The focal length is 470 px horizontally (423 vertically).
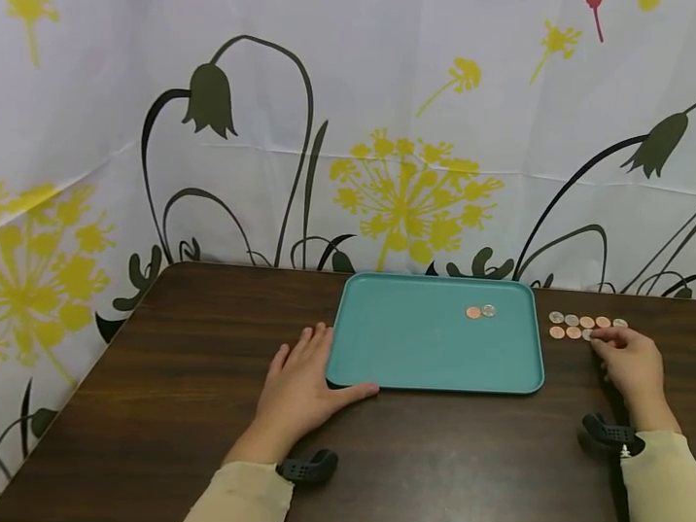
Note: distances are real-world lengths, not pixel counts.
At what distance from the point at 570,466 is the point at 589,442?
0.041 m

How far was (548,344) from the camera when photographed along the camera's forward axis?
0.693 m

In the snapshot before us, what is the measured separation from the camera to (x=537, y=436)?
59.3 cm

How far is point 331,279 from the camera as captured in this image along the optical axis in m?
0.865

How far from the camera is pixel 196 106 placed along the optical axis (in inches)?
26.68

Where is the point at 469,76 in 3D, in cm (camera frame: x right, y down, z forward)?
(14.7, -25.5, 56.4)

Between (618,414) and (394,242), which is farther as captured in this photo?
(394,242)

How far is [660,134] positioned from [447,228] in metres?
0.345

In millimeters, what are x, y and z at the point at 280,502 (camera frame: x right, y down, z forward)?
(-64, 272, 531)

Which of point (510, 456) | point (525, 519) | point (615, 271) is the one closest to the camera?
point (525, 519)

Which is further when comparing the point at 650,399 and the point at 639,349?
the point at 639,349

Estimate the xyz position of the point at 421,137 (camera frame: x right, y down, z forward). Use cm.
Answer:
(9.8, -18.7, 63.7)

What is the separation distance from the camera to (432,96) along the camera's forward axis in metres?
0.593

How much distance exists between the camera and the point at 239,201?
2.576 feet

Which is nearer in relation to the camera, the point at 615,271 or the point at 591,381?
the point at 591,381

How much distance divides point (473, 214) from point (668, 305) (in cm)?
40.4

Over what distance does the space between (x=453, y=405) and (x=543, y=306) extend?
0.822 feet

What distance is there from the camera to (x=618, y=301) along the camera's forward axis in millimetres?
751

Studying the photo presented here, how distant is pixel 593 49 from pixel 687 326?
52.9cm

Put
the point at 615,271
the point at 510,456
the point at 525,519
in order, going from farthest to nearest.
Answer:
the point at 615,271, the point at 510,456, the point at 525,519

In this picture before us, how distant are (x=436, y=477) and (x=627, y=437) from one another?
0.239m

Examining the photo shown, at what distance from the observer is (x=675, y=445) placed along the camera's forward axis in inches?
18.78

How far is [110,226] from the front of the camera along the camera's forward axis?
2.395 feet
